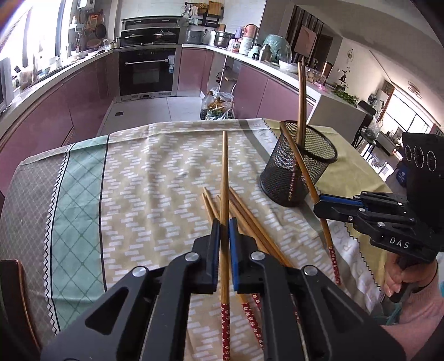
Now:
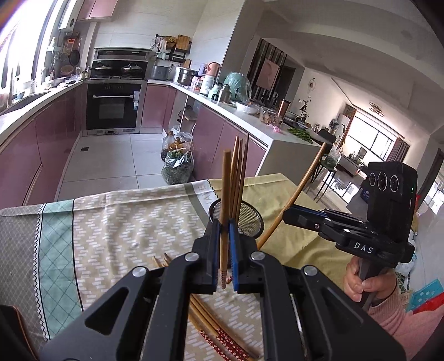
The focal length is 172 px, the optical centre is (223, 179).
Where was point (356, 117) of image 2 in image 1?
[394, 94]
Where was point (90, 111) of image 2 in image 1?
[123, 78]
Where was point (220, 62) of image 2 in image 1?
[257, 25]
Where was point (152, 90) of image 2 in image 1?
[187, 54]
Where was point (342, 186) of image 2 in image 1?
[379, 164]
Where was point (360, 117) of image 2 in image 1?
[399, 95]
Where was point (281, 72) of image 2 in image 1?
[319, 40]
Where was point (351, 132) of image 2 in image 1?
[389, 109]
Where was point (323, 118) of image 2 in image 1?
[362, 92]
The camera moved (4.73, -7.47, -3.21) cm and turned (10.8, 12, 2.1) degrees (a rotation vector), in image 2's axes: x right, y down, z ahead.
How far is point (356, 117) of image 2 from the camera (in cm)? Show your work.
Same point in image 1: (394, 94)
Lens distortion: too large to triangulate
Estimated depth ≈ 514.3 cm
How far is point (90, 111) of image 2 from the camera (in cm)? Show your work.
Same point in image 1: (123, 78)
Lens distortion: too large to triangulate
Estimated depth ≈ 158.2 cm
